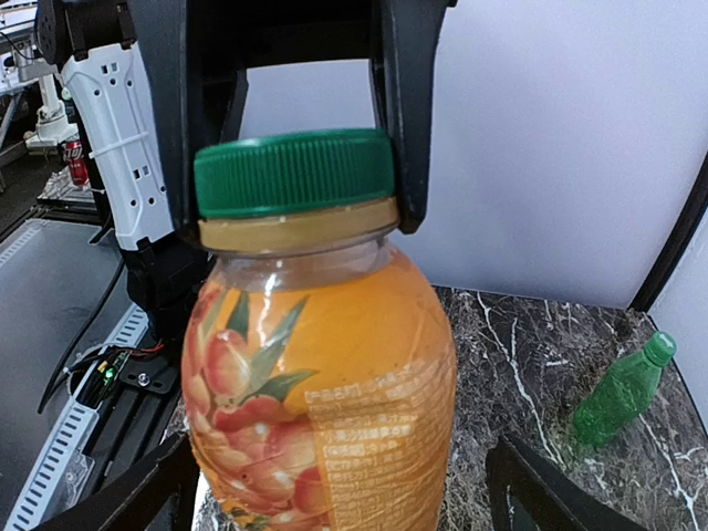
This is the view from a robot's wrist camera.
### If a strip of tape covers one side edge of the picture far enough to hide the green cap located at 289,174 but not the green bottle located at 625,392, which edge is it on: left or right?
left

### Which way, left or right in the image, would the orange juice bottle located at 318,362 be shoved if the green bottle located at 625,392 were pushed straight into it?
left

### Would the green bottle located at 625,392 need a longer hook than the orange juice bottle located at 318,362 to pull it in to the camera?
yes

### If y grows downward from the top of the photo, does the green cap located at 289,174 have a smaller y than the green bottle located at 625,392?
yes

